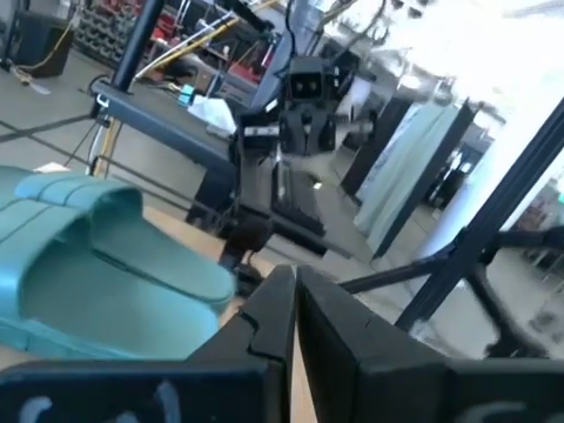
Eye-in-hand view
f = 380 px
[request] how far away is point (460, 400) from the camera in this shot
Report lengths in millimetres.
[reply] 36 mm
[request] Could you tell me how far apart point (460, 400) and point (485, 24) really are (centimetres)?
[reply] 419.9 cm
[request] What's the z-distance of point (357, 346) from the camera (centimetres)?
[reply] 6.3 cm
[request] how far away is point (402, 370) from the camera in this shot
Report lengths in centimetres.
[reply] 4.6 cm
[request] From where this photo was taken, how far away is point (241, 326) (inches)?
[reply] 2.7 in
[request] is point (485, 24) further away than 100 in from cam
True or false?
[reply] True
